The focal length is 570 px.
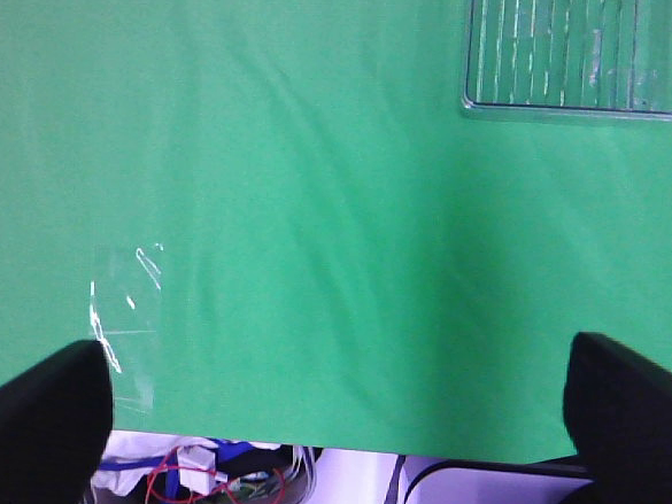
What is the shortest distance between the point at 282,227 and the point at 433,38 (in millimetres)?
167

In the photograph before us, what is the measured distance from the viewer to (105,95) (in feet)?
1.299

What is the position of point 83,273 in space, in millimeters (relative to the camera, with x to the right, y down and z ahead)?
(-174, 15, 394)

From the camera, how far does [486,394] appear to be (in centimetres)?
37.8

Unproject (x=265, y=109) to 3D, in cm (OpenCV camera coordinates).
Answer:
(-4.9, -9.9, 39.0)

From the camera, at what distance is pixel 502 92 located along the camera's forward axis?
0.381 meters

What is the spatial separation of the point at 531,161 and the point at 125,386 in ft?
1.026

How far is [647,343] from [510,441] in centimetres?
10.9

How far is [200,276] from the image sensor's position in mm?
390

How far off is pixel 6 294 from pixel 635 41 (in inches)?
18.09

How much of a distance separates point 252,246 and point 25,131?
7.05 inches

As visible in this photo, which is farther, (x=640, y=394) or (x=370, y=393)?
(x=370, y=393)

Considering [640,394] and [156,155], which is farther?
[156,155]

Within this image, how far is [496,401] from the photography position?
37.8cm

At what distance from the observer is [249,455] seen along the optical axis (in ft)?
3.535

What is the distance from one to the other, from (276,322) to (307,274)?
38mm

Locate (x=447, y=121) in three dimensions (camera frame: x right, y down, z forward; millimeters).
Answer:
(76, -89, 383)

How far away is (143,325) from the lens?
39.1 centimetres

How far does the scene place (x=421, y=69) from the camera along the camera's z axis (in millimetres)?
385

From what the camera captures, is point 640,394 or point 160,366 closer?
point 640,394

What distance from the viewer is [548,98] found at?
1.243 feet
